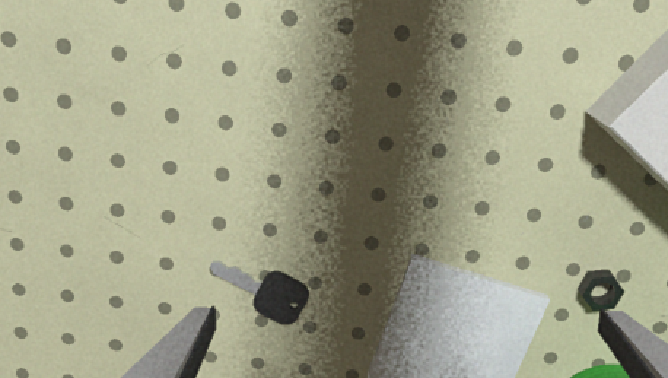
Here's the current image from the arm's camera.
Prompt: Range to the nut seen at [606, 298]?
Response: Roughly 31 centimetres.

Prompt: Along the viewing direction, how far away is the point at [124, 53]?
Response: Roughly 30 centimetres.

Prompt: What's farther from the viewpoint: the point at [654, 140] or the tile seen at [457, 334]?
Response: The tile seen at [457, 334].

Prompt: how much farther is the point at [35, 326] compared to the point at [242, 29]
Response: Roughly 4 centimetres.

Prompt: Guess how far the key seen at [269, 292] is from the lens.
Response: Roughly 32 centimetres.

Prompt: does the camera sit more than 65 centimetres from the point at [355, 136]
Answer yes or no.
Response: No.

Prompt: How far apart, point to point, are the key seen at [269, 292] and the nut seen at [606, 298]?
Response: Roughly 15 centimetres.

